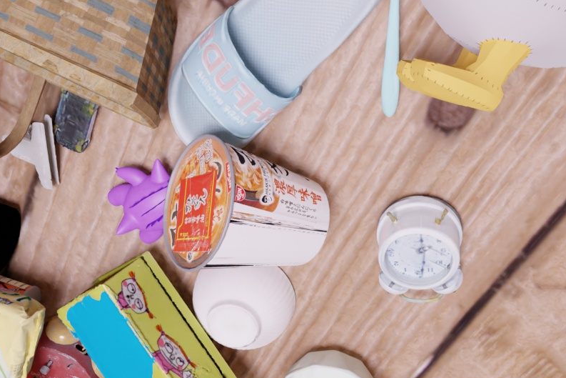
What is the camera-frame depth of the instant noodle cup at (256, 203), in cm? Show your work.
Edges: (164, 202), (328, 202)
Real span parallel to the image plane ≈ 15.4 cm
Span in the image = 328 - 164 = 164 px
Focal length ≈ 650 px
Distance = focal length × real span / span in the image = 650 × 15.4 / 164 = 61.0 cm
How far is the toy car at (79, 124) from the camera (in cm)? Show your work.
Edges: (81, 97), (66, 148)
Real span parallel to the image plane ≈ 5.4 cm
Span in the image = √((81 - 66)² + (148 - 97)²) = 53 px
Distance = focal length × real span / span in the image = 650 × 5.4 / 53 = 66.2 cm
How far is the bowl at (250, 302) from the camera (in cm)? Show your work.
Edges: (192, 304), (295, 304)
Real span parallel to the image plane ≈ 11.5 cm
Span in the image = 295 - 192 = 103 px
Distance = focal length × real span / span in the image = 650 × 11.5 / 103 = 72.6 cm
